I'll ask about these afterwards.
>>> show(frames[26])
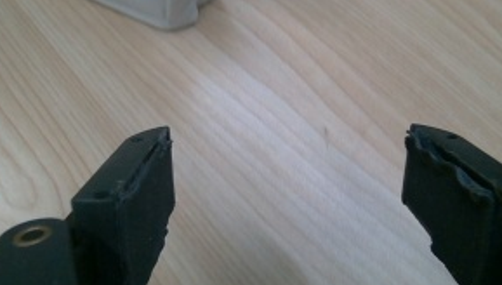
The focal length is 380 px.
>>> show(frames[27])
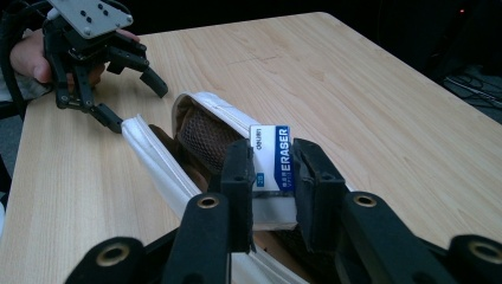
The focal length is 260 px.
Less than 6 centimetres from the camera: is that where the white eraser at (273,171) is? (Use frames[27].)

nope

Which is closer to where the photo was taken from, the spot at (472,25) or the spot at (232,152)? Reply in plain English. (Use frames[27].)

The spot at (232,152), by the look of it.

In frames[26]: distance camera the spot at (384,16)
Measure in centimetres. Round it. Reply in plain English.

I'd say 20 centimetres.

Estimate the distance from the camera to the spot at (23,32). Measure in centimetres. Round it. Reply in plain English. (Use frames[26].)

Roughly 16 centimetres from the viewpoint.

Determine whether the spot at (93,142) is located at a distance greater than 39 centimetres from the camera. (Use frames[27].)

nope

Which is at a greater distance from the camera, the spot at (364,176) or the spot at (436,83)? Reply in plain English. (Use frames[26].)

The spot at (436,83) is further.

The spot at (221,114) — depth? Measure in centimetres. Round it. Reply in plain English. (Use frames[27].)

That's 20 centimetres.

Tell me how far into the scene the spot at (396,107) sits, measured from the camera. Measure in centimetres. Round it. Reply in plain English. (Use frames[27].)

It's roughly 38 centimetres from the lens.

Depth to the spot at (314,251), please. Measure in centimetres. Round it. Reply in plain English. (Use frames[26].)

The camera is 14 centimetres from the spot at (314,251).

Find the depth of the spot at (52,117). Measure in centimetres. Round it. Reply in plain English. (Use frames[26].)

I'd say 15 centimetres.

